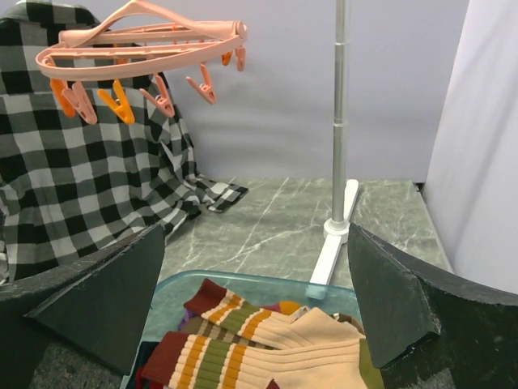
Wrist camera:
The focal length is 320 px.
The Euclidean distance from the gripper fingertips to the pink clip seen at (163, 101) is 350 millimeters.
Distance from the fingertips to the sock seen at (186, 361): 363 millimeters.
